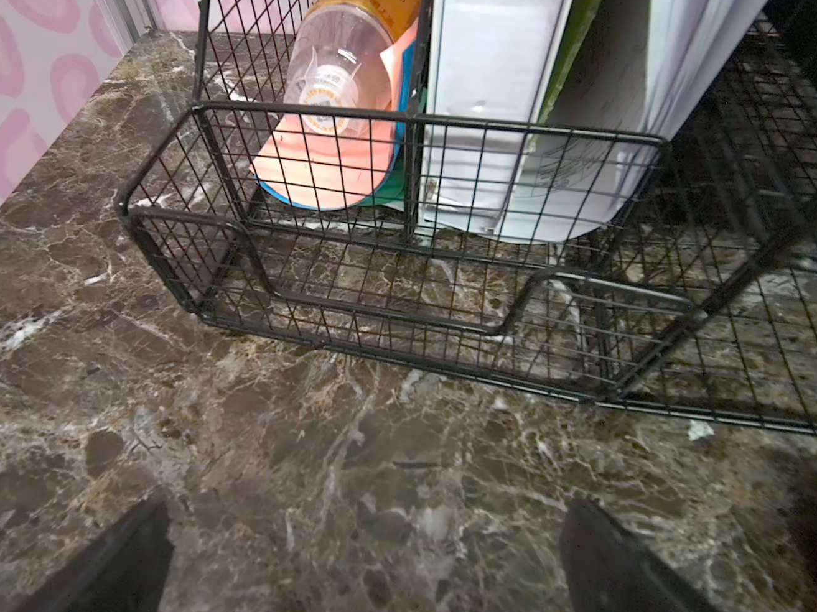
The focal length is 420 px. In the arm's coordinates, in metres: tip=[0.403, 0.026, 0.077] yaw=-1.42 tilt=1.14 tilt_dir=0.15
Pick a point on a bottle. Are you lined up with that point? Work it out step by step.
Bottle: pixel (334, 81)
Where the gripper would land if lowered straight down: (363, 562)
Error right in the picture ≈ -0.014 m
Error up in the picture ≈ 0.195 m
Picture right, in the arm's axes = (cos(yaw), sin(yaw)) = (cos(-1.42), sin(-1.42)) = (0.150, -0.989)
Picture up, in the arm's axes = (-sin(yaw), cos(yaw)) = (0.989, 0.150)
Move = error right * picture right + error up * picture up = -0.014 * (0.150, -0.989) + 0.195 * (0.989, 0.150) = (0.191, 0.043) m
Target = tip + move = (0.403, 0.026) + (0.191, 0.043) = (0.594, 0.069) m
Distance to move = sqrt(0.191^2 + 0.043^2) = 0.196 m
Lined up (within 0.02 m)? 0.196 >= 0.02, so no
